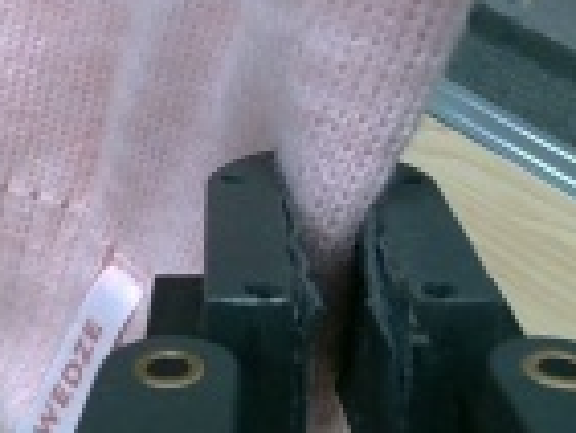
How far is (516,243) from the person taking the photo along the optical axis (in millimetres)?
436

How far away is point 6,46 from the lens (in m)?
0.161

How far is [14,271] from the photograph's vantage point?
0.549ft

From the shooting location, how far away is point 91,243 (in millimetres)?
163

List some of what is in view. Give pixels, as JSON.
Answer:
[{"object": "small white label", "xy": [71, 390]}]

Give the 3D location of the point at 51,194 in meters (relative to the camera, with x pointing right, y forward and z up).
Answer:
(-0.044, 0.162, 0.004)

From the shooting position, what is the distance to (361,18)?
82mm

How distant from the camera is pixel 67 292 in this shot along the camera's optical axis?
168 millimetres

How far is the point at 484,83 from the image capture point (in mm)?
1368

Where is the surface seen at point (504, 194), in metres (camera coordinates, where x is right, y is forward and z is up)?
(0.109, 0.455, 0.012)

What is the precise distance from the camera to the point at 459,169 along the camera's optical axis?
1.524ft
